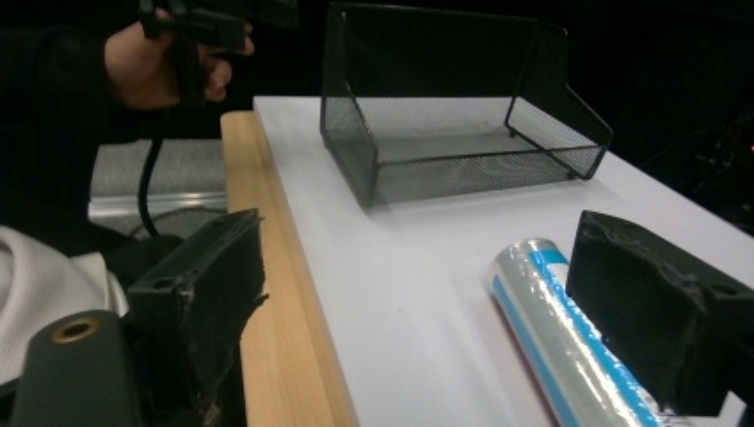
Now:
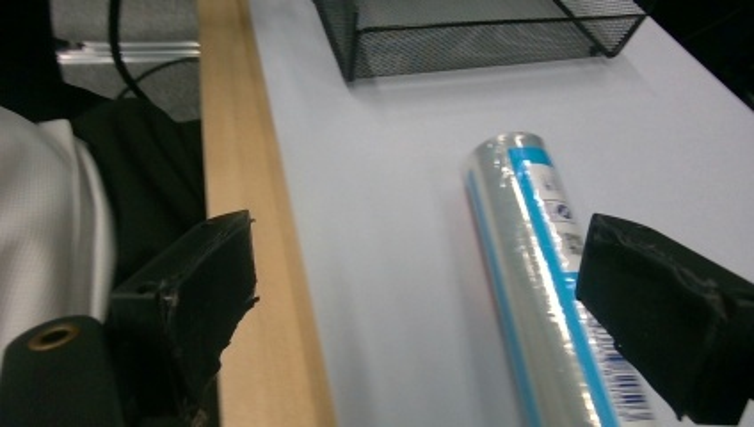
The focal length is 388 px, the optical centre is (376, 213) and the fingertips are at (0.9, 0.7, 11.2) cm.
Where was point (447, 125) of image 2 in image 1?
[459, 242]
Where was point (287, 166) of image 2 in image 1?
[318, 284]
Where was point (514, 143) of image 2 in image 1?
[532, 248]
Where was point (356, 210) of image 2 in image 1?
[390, 324]
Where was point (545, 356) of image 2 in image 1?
out of view
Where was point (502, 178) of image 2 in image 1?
[528, 279]
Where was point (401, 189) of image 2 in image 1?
[430, 301]
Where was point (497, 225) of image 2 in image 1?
[533, 324]
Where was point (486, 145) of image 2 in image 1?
[505, 252]
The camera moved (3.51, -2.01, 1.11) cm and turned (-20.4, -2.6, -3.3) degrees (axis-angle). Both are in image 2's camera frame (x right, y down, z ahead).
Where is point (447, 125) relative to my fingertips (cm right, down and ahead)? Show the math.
Same point in image 1: (459, 242)
Lens distortion: small
Corrected for the turn = (459, 242) rotated by (20.4, 2.6, 3.3) degrees = (483, 106)
Parallax in x = 483 - 447 = 36 px
Pixels from centre = 483 - 376 = 107 px
Depth = (focal length * move right - pixels from centre * move ahead) / parallax = (388 * 3.51 - 107 * 1.11) / 36 = (1361.88 - 118.77) / 36 = 1243.11 / 36 = 34.5 cm
Right of the camera = (x - centre x) * depth / focal length = (447 - 376) * 34.5 / 388 = 6.3 cm
Down from the camera = (y - centre y) * depth / focal length = (125 - 213) * 34.5 / 388 = -7.8 cm
Offset = (right, down, depth) - fingertips = (6.3, -7.8, 34.5) - (0.9, 0.7, 11.2) = (5.4, -8.5, 23.3) cm
Between the fingers? no
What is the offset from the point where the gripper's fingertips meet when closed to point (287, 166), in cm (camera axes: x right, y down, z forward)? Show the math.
Same point in image 1: (318, 284)
Lens distortion: small
Corrected for the turn = (318, 284) rotated by (20.4, 2.6, 3.3) degrees = (336, 141)
Parallax in x = 336 - 287 = 49 px
Pixels from centre = 336 - 376 = -40 px
Depth = (focal length * move right - pixels from centre * move ahead) / parallax = (388 * 3.51 - (-40) * 1.11) / 49 = (1361.88 - (-44.4)) / 49 = 1406.28 / 49 = 28.7 cm
Right of the camera = (x - centre x) * depth / focal length = (287 - 376) * 28.7 / 388 = -6.6 cm
Down from the camera = (y - centre y) * depth / focal length = (166 - 213) * 28.7 / 388 = -3.5 cm
Offset = (right, down, depth) - fingertips = (-6.6, -3.5, 28.7) - (0.9, 0.7, 11.2) = (-7.5, -4.2, 17.5) cm
Between the fingers? no
